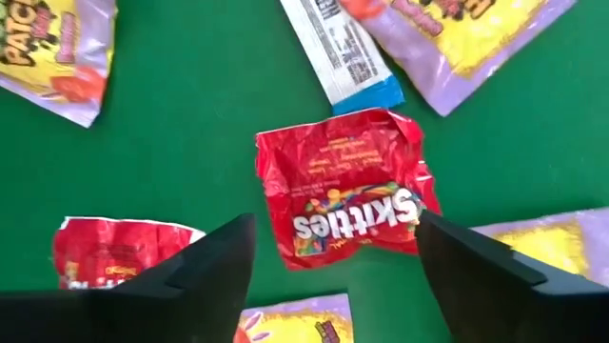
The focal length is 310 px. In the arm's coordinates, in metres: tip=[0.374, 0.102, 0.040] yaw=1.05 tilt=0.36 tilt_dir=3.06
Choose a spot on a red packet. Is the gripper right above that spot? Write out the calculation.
Red packet: at (343, 171)
Where the gripper would land: (344, 212)
Gap right in the image ≈ 0.000 m
Gap up in the image ≈ 0.018 m
Image right, in the arm's axes = (cos(yaw), sin(yaw)) = (cos(1.05), sin(1.05)) = (0.498, 0.867)
Image up, in the arm's axes = (-sin(yaw), cos(yaw)) = (-0.867, 0.498)
Move = gap right · image right + gap up · image up = 0.000 · (0.498, 0.867) + 0.018 · (-0.867, 0.498) = (-0.016, 0.009) m
Target = tip + move = (0.374, 0.102) + (-0.016, 0.009) = (0.358, 0.111) m
Distance to move = √((-0.016)² + 0.009²) = 0.018 m
Lined up (within 0.02 m)? 0.018 < 0.02, so yes
